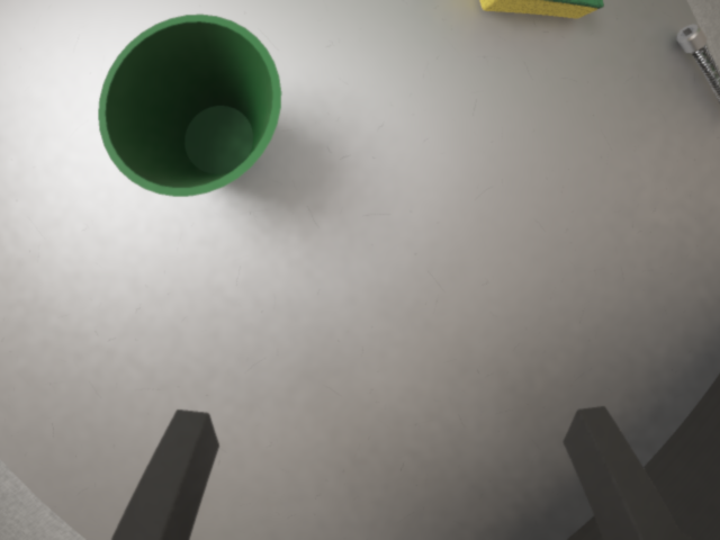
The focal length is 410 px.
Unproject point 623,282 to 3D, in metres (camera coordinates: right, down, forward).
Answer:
(0.228, 0.011, 0.308)

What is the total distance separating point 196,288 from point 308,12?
0.182 meters

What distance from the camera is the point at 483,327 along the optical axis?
0.923ft

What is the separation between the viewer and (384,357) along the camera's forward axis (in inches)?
10.56

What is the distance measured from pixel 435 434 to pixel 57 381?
27.4 cm

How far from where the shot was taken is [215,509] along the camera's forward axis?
26.2 cm

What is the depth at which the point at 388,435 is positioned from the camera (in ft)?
0.920

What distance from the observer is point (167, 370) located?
0.781 ft

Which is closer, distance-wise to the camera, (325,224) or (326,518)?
(325,224)

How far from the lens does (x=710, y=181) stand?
1.057ft

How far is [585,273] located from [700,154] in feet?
0.686

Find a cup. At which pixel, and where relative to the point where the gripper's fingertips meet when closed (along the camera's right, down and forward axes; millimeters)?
(189, 105), offset (-100, -131, 92)

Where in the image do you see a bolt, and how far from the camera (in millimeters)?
[705, 63], 275 millimeters

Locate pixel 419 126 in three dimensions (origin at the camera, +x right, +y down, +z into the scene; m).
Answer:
(0.037, -0.089, 0.246)

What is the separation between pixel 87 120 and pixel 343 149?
160 mm

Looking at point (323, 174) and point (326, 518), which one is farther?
point (326, 518)

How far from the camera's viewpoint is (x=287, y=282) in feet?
0.806

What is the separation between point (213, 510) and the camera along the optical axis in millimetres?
262
